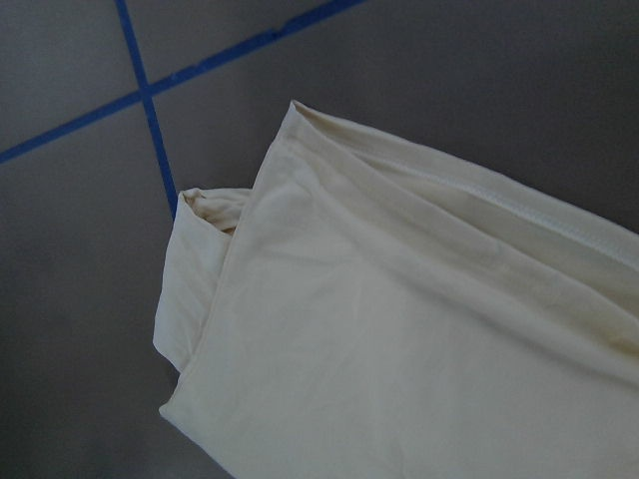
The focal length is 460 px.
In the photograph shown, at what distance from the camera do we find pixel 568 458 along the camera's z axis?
0.296 metres

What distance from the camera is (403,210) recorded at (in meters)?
0.321

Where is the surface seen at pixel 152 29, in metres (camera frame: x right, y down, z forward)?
(-0.139, -0.173, 0.381)

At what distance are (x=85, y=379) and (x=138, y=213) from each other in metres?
0.181

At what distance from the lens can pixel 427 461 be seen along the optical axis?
0.330m

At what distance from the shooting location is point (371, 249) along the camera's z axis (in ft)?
1.089

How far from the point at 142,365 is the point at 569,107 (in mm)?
399

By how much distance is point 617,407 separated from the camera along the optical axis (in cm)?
28.4

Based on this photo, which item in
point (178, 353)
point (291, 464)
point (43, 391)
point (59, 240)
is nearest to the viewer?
point (291, 464)

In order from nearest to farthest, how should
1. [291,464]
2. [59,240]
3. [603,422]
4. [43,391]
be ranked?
[603,422] → [291,464] → [59,240] → [43,391]

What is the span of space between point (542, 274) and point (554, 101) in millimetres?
108

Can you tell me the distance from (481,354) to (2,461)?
533 millimetres

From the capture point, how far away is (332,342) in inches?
13.73

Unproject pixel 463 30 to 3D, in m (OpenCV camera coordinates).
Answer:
(0.092, -0.134, 0.298)

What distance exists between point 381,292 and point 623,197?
16.2cm

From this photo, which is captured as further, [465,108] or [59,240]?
[59,240]

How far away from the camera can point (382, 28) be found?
31.5 cm

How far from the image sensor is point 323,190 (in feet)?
1.099

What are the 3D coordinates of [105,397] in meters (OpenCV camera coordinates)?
(-0.207, 0.154, 0.444)

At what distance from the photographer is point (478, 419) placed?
0.315 m

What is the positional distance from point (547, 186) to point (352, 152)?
5.09 inches

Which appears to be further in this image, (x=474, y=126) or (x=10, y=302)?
(x=10, y=302)

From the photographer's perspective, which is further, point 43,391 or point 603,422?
point 43,391
